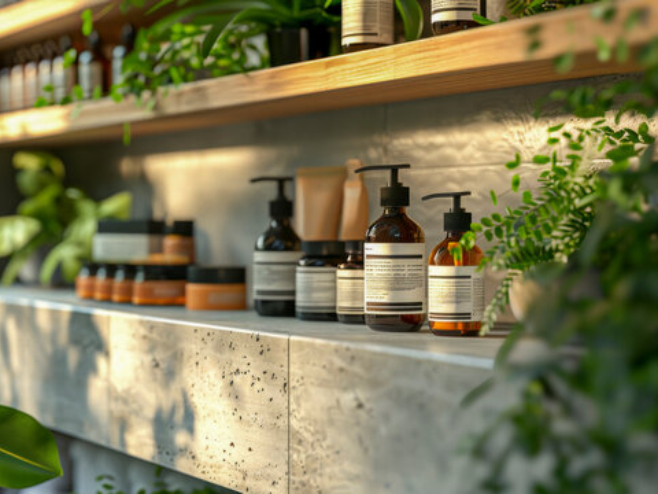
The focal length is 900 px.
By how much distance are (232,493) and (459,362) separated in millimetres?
707

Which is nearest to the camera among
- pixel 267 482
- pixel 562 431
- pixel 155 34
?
pixel 562 431

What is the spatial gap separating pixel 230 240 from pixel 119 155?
509 millimetres

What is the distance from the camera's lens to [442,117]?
4.48 feet

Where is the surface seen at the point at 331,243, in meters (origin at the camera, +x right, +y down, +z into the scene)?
(0.00, 0.00, 1.31)

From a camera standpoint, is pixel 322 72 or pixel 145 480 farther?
pixel 145 480

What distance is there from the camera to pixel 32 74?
2.10 m

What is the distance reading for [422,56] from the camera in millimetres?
1117

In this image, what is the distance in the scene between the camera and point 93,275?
1.70 metres

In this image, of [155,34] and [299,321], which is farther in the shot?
[155,34]

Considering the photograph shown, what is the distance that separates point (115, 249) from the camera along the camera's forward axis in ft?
5.57

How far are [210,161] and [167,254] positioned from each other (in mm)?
234

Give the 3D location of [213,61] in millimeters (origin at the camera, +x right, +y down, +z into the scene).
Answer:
(-207, -332, 1611)

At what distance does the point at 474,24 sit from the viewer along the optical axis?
3.75 ft

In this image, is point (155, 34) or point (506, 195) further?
point (155, 34)

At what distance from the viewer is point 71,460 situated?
6.45 feet

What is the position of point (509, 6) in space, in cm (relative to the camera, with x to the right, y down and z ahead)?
(23, -30, 113)

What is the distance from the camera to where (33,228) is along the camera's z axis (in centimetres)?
202

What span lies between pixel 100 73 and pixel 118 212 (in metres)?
0.30

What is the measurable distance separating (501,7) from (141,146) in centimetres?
109

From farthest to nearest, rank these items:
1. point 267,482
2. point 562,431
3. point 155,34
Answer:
1. point 155,34
2. point 267,482
3. point 562,431

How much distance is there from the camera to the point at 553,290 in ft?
2.36

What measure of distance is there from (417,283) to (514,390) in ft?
1.14
